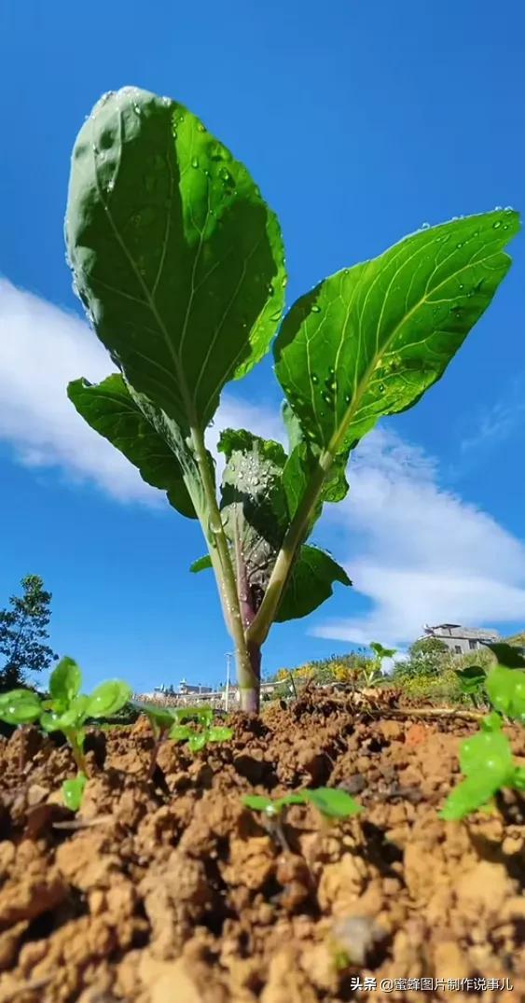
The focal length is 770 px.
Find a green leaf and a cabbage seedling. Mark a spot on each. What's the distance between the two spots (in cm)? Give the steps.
Green leaf: at (171, 253), depth ~ 23.4 cm
Cabbage seedling: at (226, 318), depth ~ 24.9 cm
Difference in the image plane ~ 2.3 cm
Depth difference = 24.9 - 23.4 = 1.5 cm
Straight-line distance = sqrt(difference in the image plane**2 + depth difference**2) = sqrt(2.3**2 + 1.5**2) = 2.7 cm
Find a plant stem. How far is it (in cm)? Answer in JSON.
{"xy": [226, 578], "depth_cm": 26.5}
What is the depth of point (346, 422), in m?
0.27
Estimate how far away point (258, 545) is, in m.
0.29
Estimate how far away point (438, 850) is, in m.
0.12
